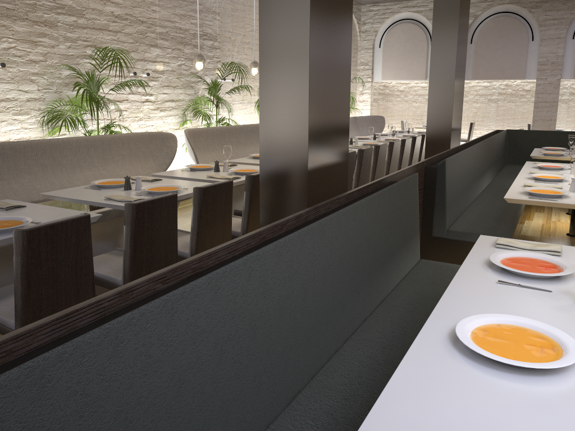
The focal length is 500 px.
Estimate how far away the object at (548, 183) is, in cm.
422.8
